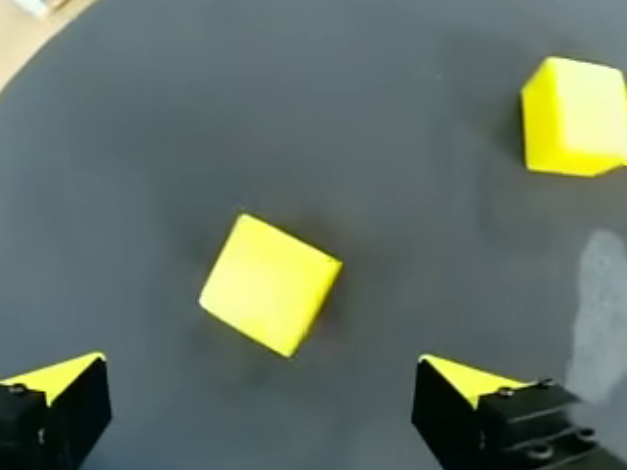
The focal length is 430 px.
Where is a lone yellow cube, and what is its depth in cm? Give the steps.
Location: (271, 285)
Edge pixels: (217, 259), (319, 312)
Size in the image = √((319 − 217)² + (312 − 259)²) = 115 px
Real size ≈ 3.2 cm
Depth = focal length × real size ÷ size in the image = 430 × 3.2 ÷ 115 = 12.0 cm
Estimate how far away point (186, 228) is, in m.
0.157
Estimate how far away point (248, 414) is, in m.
0.142
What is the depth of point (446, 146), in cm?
13.8
